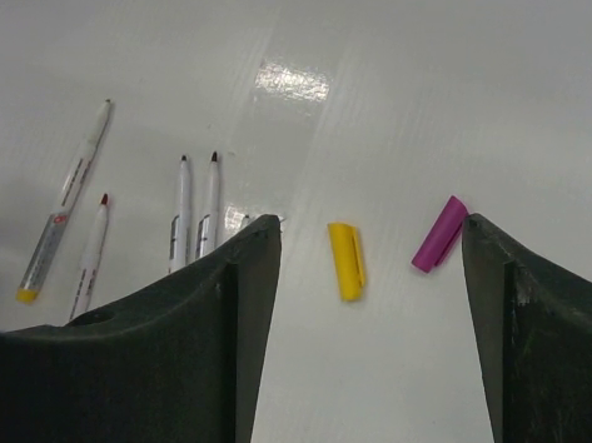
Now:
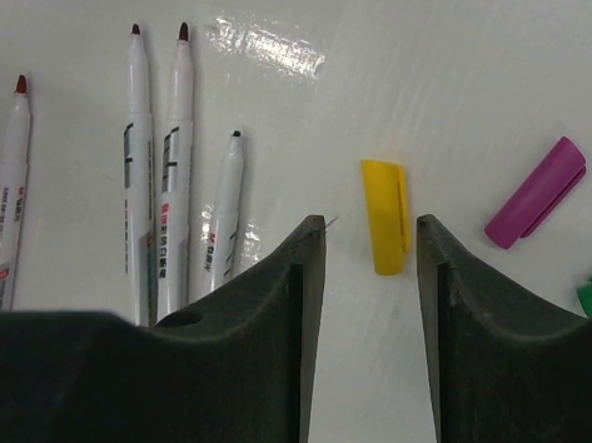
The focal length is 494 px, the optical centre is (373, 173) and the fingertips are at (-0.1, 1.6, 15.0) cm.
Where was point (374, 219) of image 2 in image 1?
[337, 261]
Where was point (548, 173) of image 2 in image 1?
[446, 219]
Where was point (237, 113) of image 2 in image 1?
[247, 206]
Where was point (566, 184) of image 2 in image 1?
[458, 225]
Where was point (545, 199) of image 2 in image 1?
[446, 235]
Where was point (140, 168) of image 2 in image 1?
[181, 245]
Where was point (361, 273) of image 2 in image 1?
[327, 303]
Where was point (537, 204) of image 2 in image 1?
[442, 240]
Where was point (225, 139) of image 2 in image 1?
[239, 221]
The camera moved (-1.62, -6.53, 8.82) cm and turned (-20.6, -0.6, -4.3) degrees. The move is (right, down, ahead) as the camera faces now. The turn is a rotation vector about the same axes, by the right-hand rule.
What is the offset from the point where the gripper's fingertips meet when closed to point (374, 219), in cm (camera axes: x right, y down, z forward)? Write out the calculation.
Match in image 1: (337, 261)
Lens distortion: small
With the camera's turn undone = (337, 261) rotated by (20.6, 0.6, 4.3) degrees = (342, 79)
Parallax in y = 79 - 219 = -140 px
Pixels from centre = 79 - 173 = -94 px
Depth = (focal length × move down - pixels from centre × move ahead) / parallax = (494 × (-6.53) - (-94) × 8.82) / (-140) = (-3225.82 - (-829.08)) / (-140) = -2396.74 / (-140) = 17.1 cm
Right of the camera = (x - centre x) × depth / focal length = (374 - 373) × 17.1 / 494 = 0.0 cm
Down from the camera = (y - centre y) × depth / focal length = (219 - 173) × 17.1 / 494 = 1.6 cm
From the fingertips = (right, down, depth) - fingertips = (0.0, 1.6, 17.1) - (-0.1, 1.6, 15.0) = (0.1, 0.0, 2.1) cm
Between the fingers? maybe
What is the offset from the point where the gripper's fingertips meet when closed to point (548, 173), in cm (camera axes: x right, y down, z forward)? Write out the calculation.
Match in image 1: (446, 219)
Lens distortion: small
With the camera's turn undone = (446, 219) rotated by (20.6, 0.6, 4.3) degrees = (457, 44)
Parallax in y = 44 - 173 = -129 px
Pixels from centre = 44 - 173 = -129 px
Depth = (focal length × move down - pixels from centre × move ahead) / parallax = (494 × (-6.53) - (-129) × 8.82) / (-129) = (-3225.82 - (-1137.78)) / (-129) = -2088.04 / (-129) = 16.2 cm
Right of the camera = (x - centre x) × depth / focal length = (548 - 373) × 16.2 / 494 = 5.7 cm
Down from the camera = (y - centre y) × depth / focal length = (173 - 173) × 16.2 / 494 = 0.0 cm
From the fingertips = (right, down, depth) - fingertips = (5.7, 0.0, 16.2) - (-0.1, 1.6, 15.0) = (5.8, -1.6, 1.2) cm
Between the fingers? no
